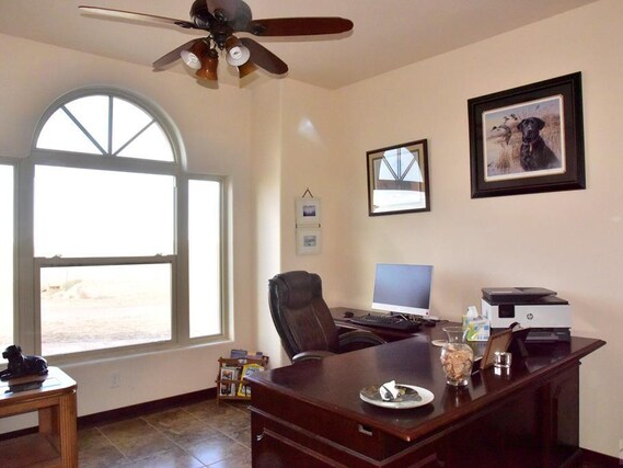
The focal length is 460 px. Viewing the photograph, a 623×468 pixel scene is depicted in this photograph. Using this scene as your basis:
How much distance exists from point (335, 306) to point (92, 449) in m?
2.29

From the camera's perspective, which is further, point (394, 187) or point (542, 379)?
point (394, 187)

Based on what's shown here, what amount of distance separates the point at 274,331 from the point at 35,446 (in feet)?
6.68

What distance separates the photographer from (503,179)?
324 cm

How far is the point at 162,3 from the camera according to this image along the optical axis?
281 centimetres

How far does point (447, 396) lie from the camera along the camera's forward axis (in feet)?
5.48

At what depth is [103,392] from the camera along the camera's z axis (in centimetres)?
357

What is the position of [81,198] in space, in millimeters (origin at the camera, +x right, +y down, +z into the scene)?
(-1830, -279, 3661)

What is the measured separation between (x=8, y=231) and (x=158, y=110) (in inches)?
59.5

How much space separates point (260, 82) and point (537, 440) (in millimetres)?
3556

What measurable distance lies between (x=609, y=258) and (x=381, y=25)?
2.09 m

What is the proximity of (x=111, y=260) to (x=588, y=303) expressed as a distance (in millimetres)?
3480

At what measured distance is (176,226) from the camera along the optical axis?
4091 millimetres

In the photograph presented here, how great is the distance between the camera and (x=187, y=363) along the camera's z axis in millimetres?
4037

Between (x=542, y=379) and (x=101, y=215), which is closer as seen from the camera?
(x=542, y=379)

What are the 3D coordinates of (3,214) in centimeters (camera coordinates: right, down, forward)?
(-222, -14, 332)

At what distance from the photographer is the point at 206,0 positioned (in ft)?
6.24

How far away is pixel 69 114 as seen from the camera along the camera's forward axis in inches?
142

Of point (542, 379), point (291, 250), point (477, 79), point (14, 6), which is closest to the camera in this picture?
point (542, 379)

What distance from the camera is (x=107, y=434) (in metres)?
3.36

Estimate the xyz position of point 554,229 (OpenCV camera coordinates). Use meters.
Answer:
(1.59, -0.03, 3.00)

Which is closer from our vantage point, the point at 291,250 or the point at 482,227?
the point at 482,227

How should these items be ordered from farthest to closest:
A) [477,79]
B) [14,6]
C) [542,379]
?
1. [477,79]
2. [14,6]
3. [542,379]
